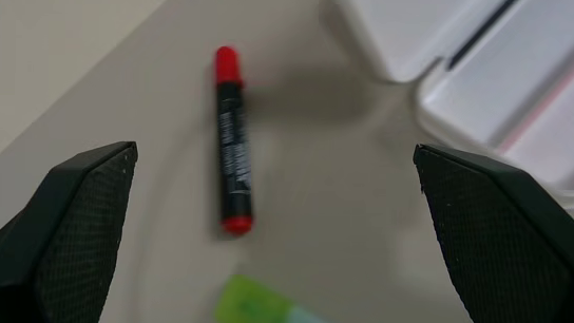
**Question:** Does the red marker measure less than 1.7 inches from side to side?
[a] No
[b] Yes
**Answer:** [b] Yes

